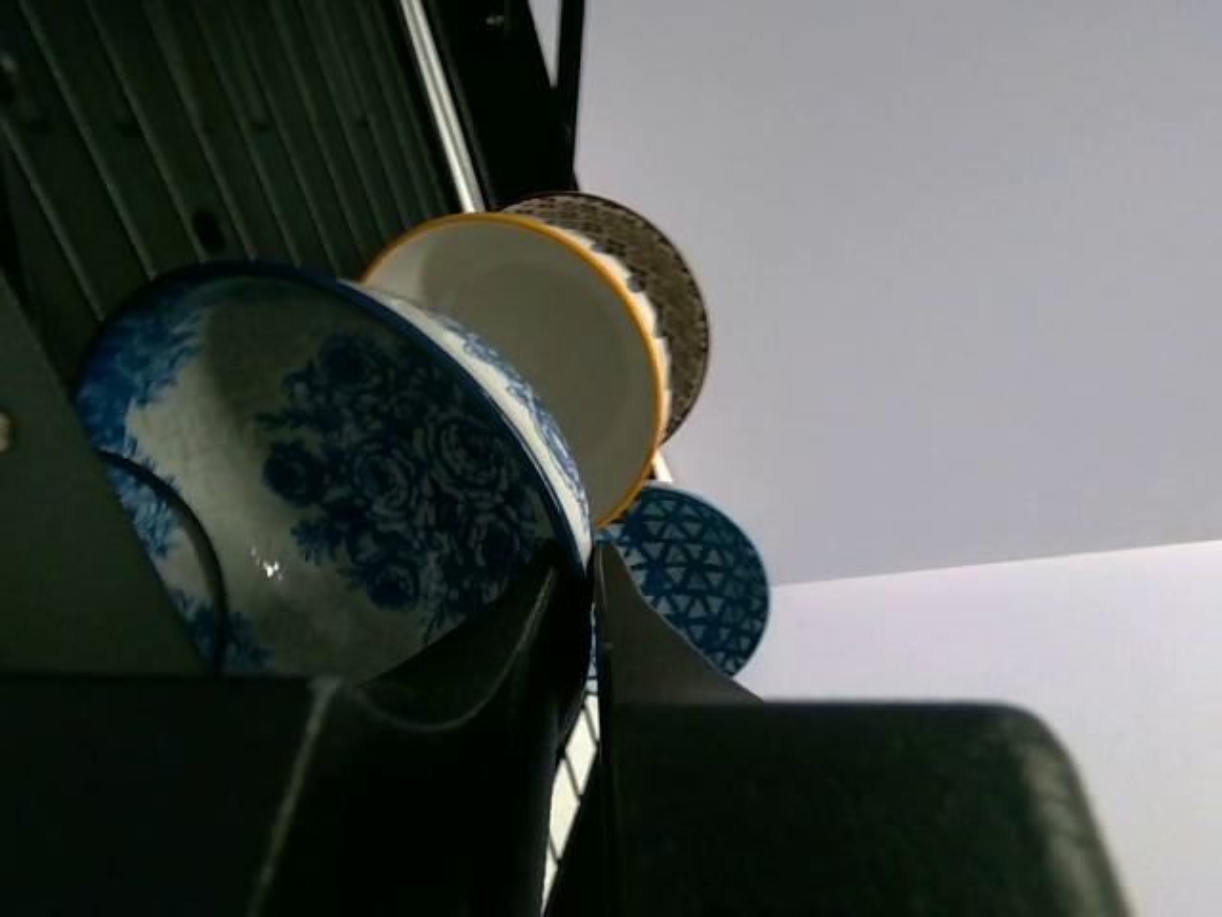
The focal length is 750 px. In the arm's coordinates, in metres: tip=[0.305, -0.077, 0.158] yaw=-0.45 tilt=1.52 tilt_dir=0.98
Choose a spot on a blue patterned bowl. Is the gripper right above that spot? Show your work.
Blue patterned bowl: at (371, 472)
Spot straight below the gripper: (216, 602)
Error right in the picture: about -0.002 m
Error up in the picture: about 0.027 m
Picture right, in the arm's axes = (cos(yaw), sin(yaw)) = (cos(-0.45), sin(-0.45)) = (0.900, -0.435)
Picture up, in the arm's axes = (-sin(yaw), cos(yaw)) = (0.435, 0.900)
Move = error right * picture right + error up * picture up = -0.002 * (0.900, -0.435) + 0.027 * (0.435, 0.900) = (0.010, 0.025) m
New position = tip + move = (0.305, -0.077) + (0.010, 0.025) = (0.315, -0.052) m
Distance to move = sqrt(0.010^2 + 0.025^2) = 0.027 m
Lined up (within 0.02 m)? 0.027 >= 0.02, so no
